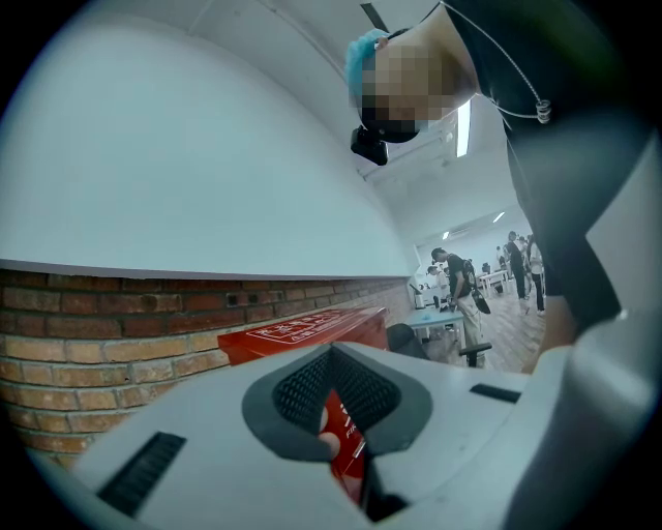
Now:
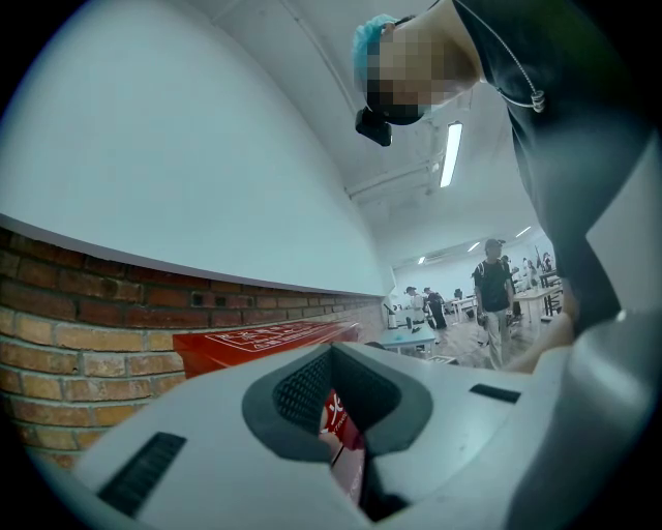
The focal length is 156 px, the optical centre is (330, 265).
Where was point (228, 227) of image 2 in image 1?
[250, 230]
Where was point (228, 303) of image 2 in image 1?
[260, 300]
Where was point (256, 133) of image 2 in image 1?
[260, 132]
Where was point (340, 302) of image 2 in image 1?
[366, 286]
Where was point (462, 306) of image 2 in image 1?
[491, 281]
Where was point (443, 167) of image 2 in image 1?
[457, 135]
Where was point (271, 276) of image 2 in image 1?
[297, 270]
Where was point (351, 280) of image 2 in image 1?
[374, 263]
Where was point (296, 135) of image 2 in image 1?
[299, 125]
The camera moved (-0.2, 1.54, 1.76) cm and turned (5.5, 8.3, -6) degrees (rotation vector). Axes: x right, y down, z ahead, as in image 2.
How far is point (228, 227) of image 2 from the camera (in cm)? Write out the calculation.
Same point in image 1: (250, 230)
Lens distortion: too large to triangulate
Depth by eye ≈ 37.8 cm
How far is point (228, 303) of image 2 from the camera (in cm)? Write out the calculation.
Same point in image 1: (260, 300)
Lens distortion: too large to triangulate
Depth by eye ≈ 45.7 cm
